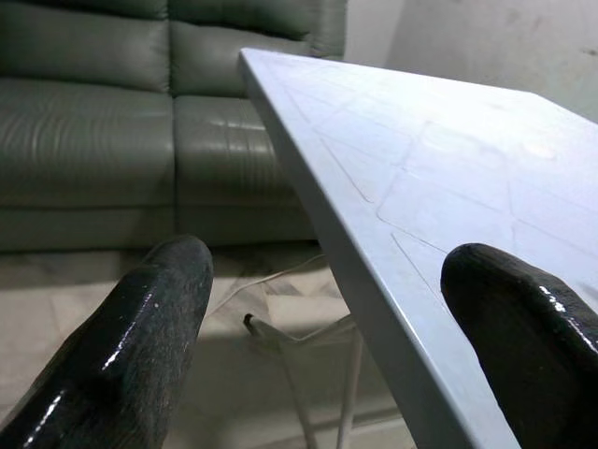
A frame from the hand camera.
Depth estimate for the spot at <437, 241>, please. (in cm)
28.4 centimetres.
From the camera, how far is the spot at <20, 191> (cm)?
85.3 centimetres.
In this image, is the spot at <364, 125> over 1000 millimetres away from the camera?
No.
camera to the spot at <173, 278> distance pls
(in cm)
7.7 centimetres.
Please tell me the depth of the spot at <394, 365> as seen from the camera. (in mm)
210 millimetres.
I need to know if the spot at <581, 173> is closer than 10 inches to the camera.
No.
